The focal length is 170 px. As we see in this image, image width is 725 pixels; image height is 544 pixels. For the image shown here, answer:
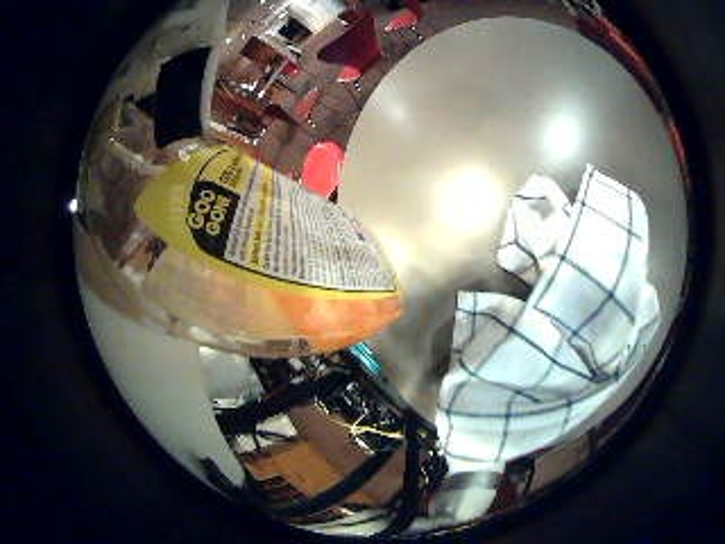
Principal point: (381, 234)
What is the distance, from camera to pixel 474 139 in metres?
0.214

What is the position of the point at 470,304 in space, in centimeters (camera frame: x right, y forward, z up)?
(9.6, 17.5, -8.8)

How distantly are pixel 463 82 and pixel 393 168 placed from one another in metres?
0.222

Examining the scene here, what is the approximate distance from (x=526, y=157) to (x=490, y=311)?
0.198 m

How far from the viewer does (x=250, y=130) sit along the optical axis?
9.986 ft

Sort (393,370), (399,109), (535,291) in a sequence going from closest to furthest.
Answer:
(535,291), (393,370), (399,109)

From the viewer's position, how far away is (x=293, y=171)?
198.0cm

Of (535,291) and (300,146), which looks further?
(300,146)

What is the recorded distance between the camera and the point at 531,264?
0.133m

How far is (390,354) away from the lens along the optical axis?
21.9 centimetres

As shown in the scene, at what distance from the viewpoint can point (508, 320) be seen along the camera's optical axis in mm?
127

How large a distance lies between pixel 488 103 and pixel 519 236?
224 mm

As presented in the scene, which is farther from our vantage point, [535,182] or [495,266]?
[495,266]

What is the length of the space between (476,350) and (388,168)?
0.917 feet

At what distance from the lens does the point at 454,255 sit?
20.5 cm

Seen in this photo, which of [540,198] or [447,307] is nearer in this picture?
[540,198]

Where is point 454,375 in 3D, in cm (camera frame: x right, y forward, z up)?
(6.6, 12.6, -14.3)

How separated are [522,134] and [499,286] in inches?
8.19

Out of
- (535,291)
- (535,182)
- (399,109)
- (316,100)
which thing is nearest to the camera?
(535,291)

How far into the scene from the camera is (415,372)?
19.5 centimetres

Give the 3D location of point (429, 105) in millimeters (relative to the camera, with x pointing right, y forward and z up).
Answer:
(77, 264, 225)

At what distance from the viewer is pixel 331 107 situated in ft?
5.954

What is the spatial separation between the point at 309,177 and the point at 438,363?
1.113m
